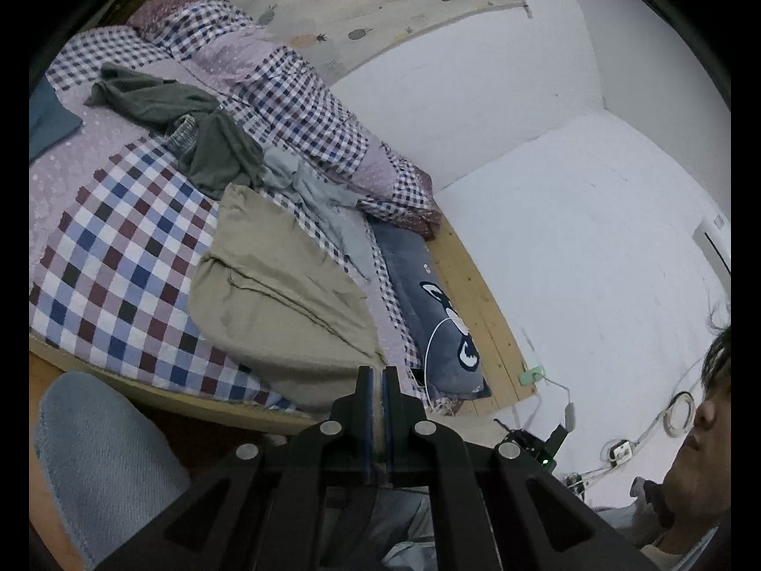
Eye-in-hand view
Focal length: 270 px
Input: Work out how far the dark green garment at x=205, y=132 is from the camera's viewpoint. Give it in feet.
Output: The camera is separated from the dark green garment at x=205, y=132 by 1.2 ft.
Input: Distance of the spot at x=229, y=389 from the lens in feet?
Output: Relative to the camera, the spot at x=229, y=389 sits at a depth of 1.1 ft.
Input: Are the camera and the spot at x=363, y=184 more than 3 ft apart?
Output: yes
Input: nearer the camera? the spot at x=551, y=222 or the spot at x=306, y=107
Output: Of the spot at x=551, y=222 and the spot at x=306, y=107, the lower depth value goes to the spot at x=306, y=107.
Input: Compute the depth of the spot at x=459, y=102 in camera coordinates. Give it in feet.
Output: Looking through the camera, the spot at x=459, y=102 is about 4.2 ft away.
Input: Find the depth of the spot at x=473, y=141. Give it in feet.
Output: The spot at x=473, y=141 lies at roughly 5.1 ft from the camera.
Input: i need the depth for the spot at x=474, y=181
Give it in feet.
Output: From the look of it, the spot at x=474, y=181 is 5.7 ft from the camera.
